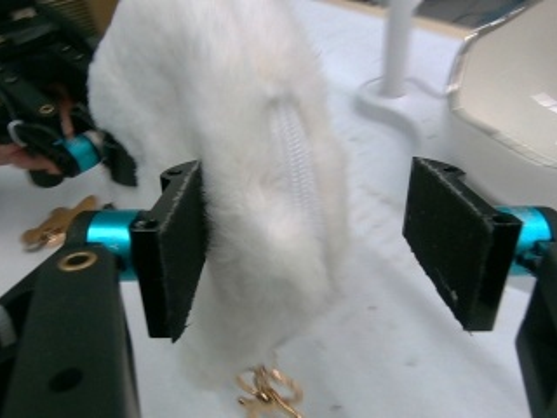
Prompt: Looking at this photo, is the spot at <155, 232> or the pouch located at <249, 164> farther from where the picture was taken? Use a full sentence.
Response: Of the spot at <155, 232> and the pouch located at <249, 164>, the one farther from the camera is the pouch located at <249, 164>.

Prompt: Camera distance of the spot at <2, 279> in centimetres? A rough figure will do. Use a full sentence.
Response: Judging by eye, the spot at <2, 279> is 24 cm from the camera.

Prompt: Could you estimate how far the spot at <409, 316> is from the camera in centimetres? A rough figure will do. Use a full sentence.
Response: The estimated depth of the spot at <409, 316> from the camera is 19 cm.

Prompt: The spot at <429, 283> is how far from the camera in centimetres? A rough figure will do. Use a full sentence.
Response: The estimated depth of the spot at <429, 283> from the camera is 20 cm.

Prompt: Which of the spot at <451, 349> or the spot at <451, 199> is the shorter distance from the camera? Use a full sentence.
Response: In this photo, of the spot at <451, 349> and the spot at <451, 199>, the one closer to the camera is the spot at <451, 199>.

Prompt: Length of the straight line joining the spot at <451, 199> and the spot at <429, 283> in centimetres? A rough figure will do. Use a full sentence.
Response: The Euclidean distance from the spot at <451, 199> to the spot at <429, 283> measures 12 cm.

